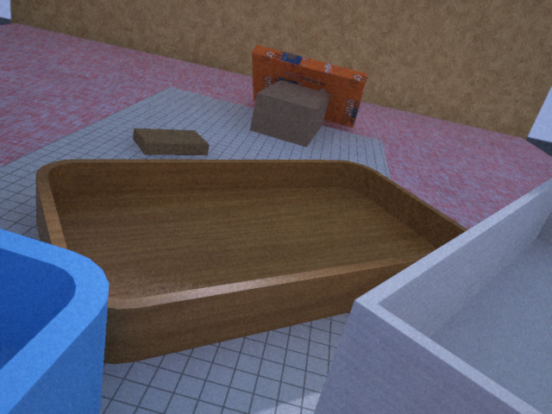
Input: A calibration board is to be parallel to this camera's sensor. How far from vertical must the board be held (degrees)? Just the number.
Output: 25
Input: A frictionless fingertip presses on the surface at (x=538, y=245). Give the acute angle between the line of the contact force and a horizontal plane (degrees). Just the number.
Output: 90
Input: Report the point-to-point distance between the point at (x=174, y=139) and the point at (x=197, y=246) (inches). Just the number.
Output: 5.6
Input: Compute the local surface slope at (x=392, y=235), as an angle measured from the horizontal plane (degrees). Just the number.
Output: 0
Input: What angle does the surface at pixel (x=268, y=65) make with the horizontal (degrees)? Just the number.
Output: 53
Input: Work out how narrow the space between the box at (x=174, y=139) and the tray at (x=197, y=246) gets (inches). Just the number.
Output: 2.6
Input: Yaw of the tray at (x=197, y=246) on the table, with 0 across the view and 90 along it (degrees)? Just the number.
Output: 30
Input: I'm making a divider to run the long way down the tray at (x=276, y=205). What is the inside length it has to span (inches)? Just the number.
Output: 8.5
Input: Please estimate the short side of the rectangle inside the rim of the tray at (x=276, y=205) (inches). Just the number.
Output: 4.6
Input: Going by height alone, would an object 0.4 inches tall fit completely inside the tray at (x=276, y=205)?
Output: Yes
